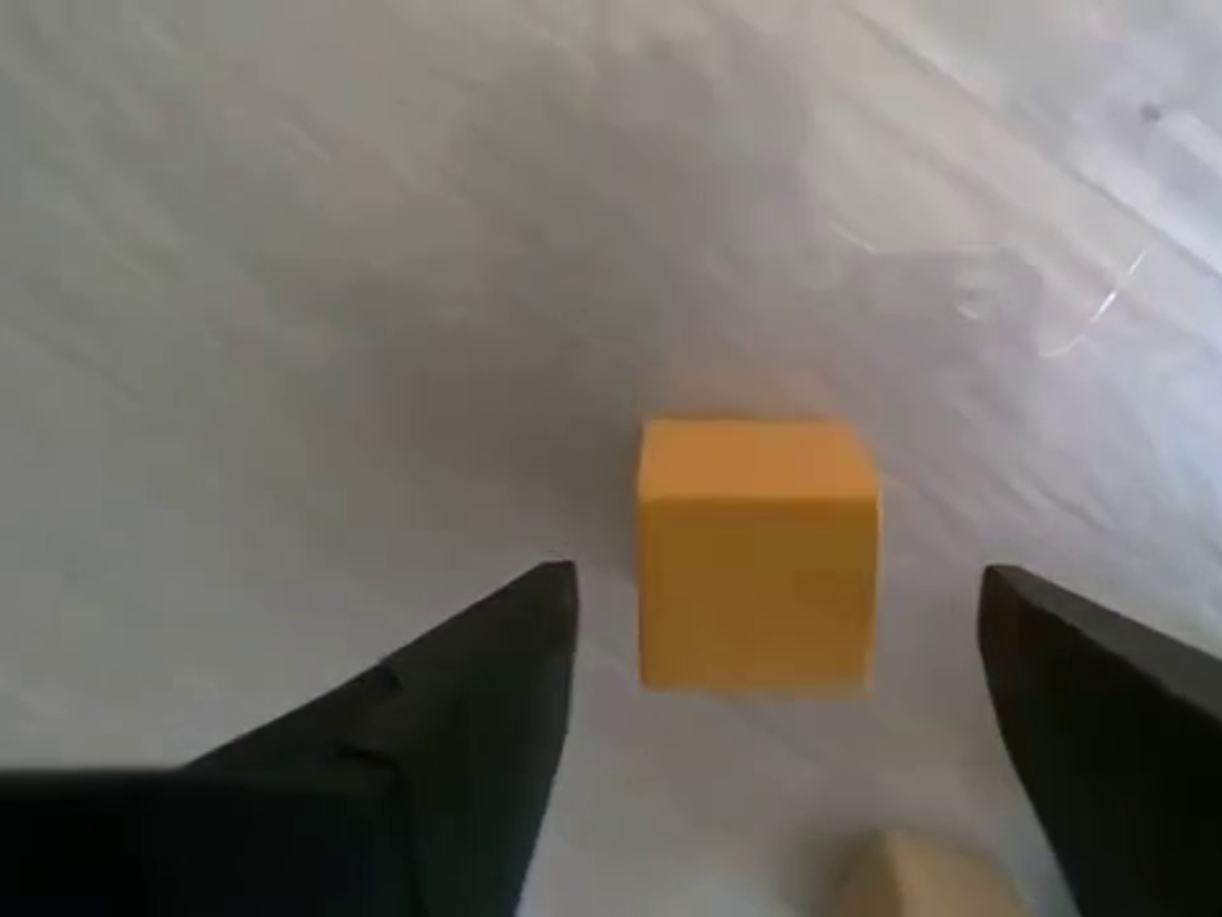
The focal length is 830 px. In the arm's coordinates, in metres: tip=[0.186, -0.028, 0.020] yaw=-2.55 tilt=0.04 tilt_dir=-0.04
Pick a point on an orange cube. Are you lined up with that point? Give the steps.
Orange cube: pixel (754, 554)
Where the gripper would land: (790, 602)
Error right in the picture: about -0.005 m
Error up in the picture: about 0.011 m
Picture right, in the arm's axes = (cos(yaw), sin(yaw)) = (cos(-2.55), sin(-2.55)) = (-0.830, -0.558)
Picture up, in the arm's axes = (-sin(yaw), cos(yaw)) = (0.558, -0.830)
Move = error right * picture right + error up * picture up = -0.005 * (-0.830, -0.558) + 0.011 * (0.558, -0.830) = (0.010, -0.006) m
Goal = tip + move = (0.186, -0.028) + (0.010, -0.006) = (0.196, -0.034) m
Length of the move = sqrt(0.010^2 + (-0.006)^2) = 0.012 m
Lined up (within 0.02 m)? 0.012 < 0.02, so yes
